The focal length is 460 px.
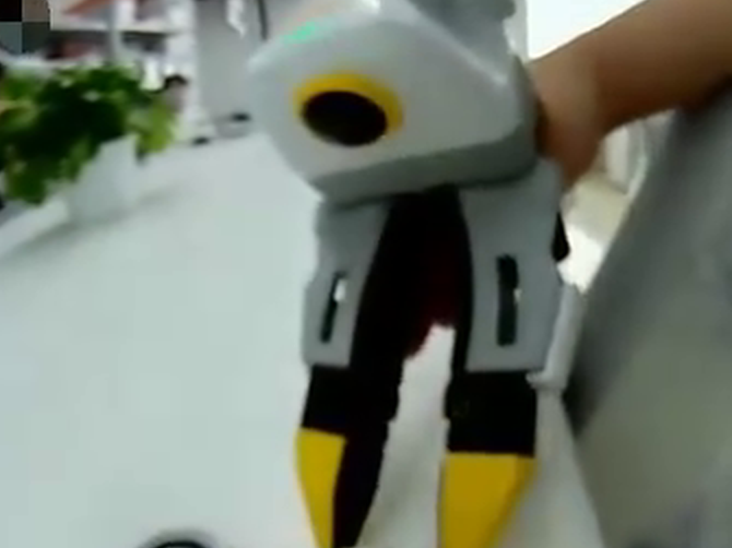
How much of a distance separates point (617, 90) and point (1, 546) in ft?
1.178

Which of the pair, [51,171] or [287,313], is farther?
[51,171]

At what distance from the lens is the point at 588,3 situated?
385.0 cm

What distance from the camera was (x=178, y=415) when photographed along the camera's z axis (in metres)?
0.216

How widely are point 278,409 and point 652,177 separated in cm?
22.9

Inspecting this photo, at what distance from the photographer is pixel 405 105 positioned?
11.3 cm

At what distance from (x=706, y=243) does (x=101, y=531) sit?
0.967 feet

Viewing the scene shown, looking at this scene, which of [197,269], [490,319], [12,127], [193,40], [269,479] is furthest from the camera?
[193,40]

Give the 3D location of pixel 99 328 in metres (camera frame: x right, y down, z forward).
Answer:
(-0.209, 0.035, 0.319)

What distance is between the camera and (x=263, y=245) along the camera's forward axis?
44.7 centimetres

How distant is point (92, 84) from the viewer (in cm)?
59.8

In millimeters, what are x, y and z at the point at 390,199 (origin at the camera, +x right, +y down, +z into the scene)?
(8, -25, 156)

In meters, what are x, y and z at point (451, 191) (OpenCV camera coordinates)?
(0.027, -0.027, 0.145)

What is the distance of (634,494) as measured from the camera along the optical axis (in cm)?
16.5

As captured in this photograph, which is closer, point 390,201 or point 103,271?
point 390,201

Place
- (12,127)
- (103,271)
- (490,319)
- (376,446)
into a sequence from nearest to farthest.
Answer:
(490,319)
(376,446)
(103,271)
(12,127)

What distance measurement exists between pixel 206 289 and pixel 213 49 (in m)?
4.504

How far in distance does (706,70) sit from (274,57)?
0.202m

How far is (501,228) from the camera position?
13.2 centimetres

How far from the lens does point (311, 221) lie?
51.0 centimetres

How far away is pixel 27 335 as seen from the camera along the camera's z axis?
1.068ft

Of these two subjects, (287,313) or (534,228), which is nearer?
(534,228)

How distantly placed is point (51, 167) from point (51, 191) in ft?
0.175
